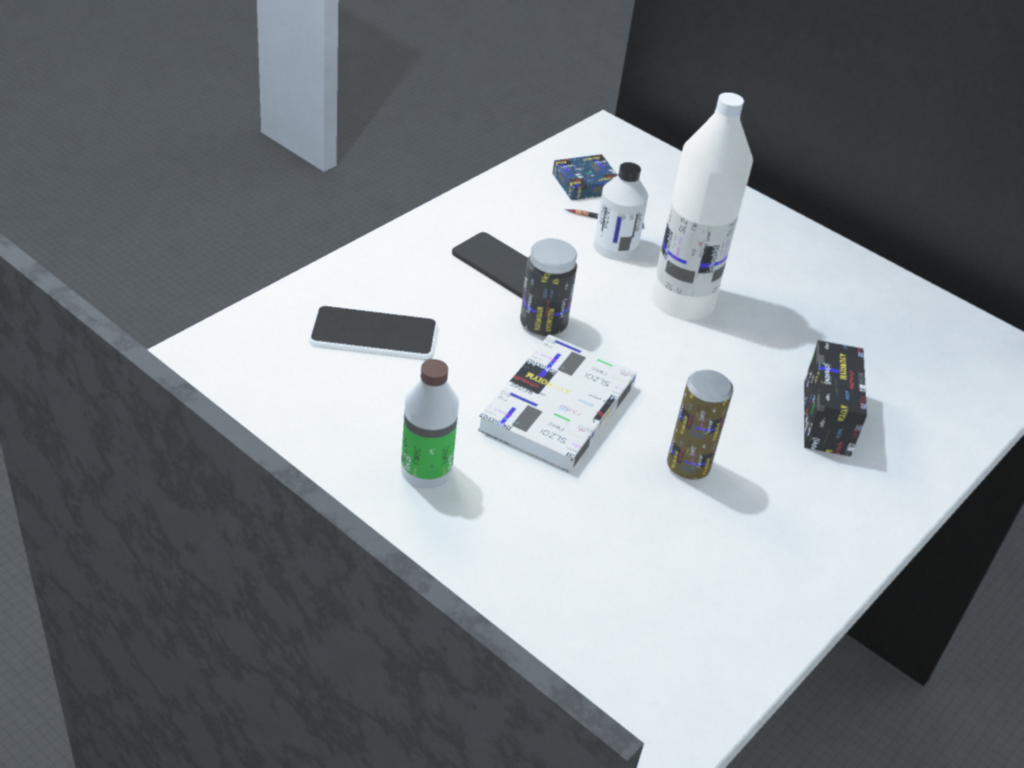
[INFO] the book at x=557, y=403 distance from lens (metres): 1.56
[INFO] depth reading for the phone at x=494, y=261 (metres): 1.79
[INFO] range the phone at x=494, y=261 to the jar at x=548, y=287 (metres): 0.18
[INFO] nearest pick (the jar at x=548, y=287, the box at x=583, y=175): jar
